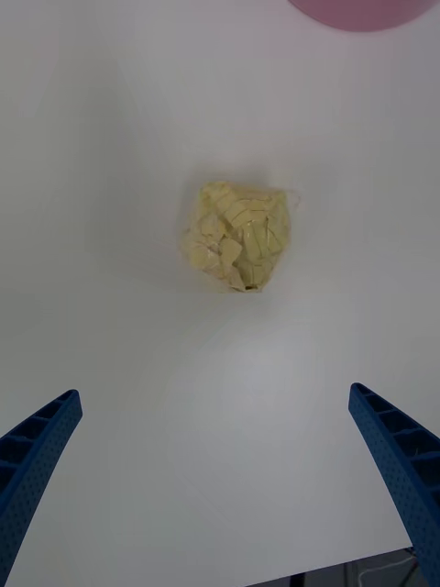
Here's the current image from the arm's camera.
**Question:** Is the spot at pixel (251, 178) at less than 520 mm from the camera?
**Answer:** Yes.

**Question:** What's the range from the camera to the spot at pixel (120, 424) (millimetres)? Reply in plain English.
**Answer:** In this image, the depth of the spot at pixel (120, 424) is roughly 250 mm.

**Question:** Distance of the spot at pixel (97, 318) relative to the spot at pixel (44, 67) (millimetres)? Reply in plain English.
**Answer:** From the spot at pixel (44, 67) to the spot at pixel (97, 318) it is 169 mm.

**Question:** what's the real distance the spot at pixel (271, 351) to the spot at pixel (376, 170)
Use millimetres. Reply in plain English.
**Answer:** distance from the spot at pixel (271, 351) to the spot at pixel (376, 170) is roughly 145 mm

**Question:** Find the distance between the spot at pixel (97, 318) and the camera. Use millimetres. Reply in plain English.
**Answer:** The spot at pixel (97, 318) appears at a camera distance of 245 mm.

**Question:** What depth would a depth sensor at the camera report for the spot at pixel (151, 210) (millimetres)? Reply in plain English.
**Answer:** From the lens, the spot at pixel (151, 210) is about 243 mm away.

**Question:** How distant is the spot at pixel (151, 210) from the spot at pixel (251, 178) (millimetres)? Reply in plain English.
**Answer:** The segment joining the spot at pixel (251, 178) and the spot at pixel (151, 210) has a length of 71 mm.

